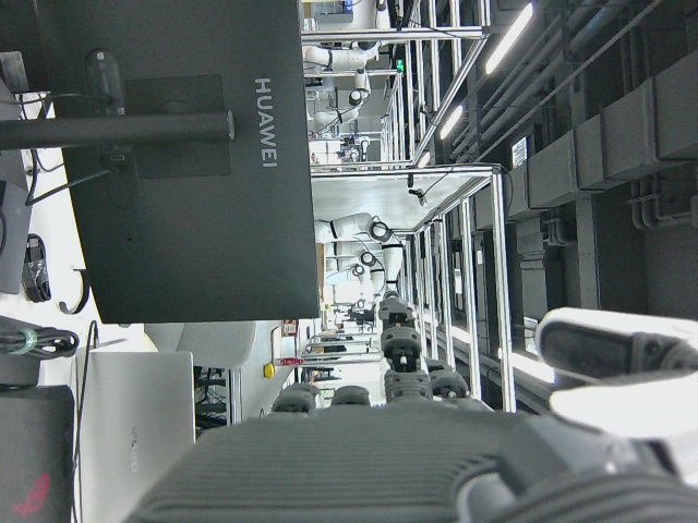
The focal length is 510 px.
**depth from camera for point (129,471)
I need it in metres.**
I'd say 0.806 metres.

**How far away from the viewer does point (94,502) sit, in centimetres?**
I'd estimate 78.4 centimetres.

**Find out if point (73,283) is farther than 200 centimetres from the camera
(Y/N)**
N.

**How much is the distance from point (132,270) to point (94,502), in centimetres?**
About 38.5 centimetres.

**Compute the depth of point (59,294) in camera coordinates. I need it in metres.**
Estimated at 0.770 metres.

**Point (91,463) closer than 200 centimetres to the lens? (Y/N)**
Y.

